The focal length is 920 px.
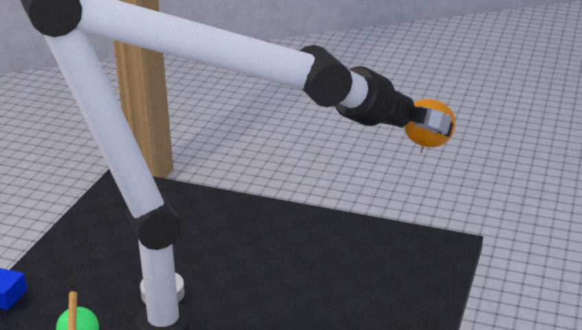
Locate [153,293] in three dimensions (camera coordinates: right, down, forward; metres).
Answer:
(-0.182, 0.171, 1.224)

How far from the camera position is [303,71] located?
1.086 metres

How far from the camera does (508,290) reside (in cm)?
268.5

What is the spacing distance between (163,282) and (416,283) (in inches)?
15.46

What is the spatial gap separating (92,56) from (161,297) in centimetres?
35.7

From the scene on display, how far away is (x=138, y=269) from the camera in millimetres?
1419

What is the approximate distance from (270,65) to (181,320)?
400mm

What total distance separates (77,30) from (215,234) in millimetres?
563

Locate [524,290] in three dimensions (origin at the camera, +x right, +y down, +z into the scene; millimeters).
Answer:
(680, 364, 2684)

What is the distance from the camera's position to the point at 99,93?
1.051 meters

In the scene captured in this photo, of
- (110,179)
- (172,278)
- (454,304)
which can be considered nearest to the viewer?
(172,278)

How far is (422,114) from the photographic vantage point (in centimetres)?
120.7

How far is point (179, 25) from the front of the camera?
103.2cm

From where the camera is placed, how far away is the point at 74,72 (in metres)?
1.028

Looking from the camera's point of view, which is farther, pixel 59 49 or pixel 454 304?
pixel 454 304

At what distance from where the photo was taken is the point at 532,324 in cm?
255.8

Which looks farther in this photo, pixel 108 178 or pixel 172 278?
pixel 108 178

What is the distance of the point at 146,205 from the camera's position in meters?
1.148

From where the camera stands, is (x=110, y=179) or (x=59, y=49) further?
(x=110, y=179)

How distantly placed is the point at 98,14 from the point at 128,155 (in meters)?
0.186

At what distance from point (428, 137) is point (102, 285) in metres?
0.533

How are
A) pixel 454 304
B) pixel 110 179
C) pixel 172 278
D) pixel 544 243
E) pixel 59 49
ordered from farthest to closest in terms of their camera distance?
pixel 544 243 → pixel 110 179 → pixel 454 304 → pixel 172 278 → pixel 59 49

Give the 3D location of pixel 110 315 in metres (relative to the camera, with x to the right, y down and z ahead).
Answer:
(-0.259, 0.216, 1.327)
